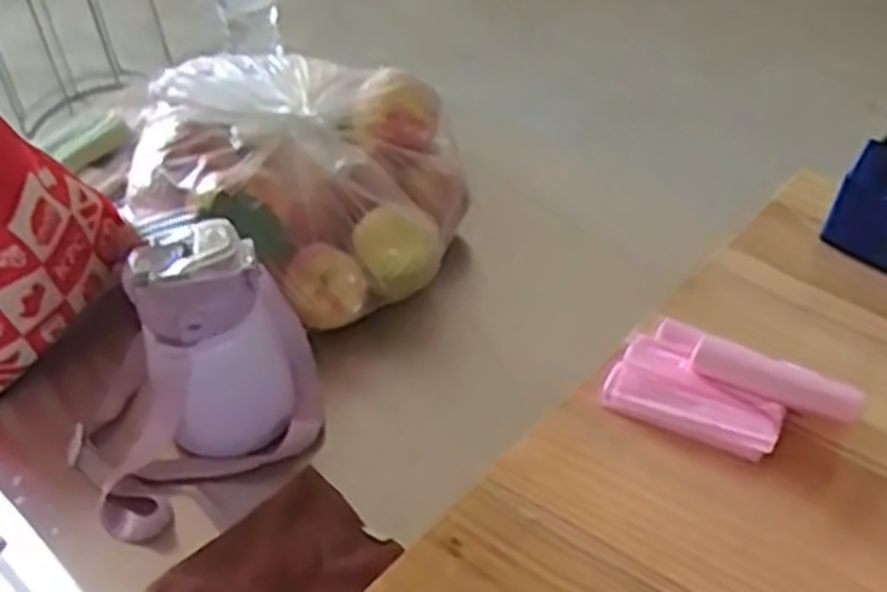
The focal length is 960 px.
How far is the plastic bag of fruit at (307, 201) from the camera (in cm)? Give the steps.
Opposite edges: (124, 195), (469, 195)
Actual size ≈ 31.3 cm
Size in pixels = 469 - 124 = 345 px
Depth = focal length × actual size / size in pixels = 960 × 31.3 / 345 = 87.1 cm
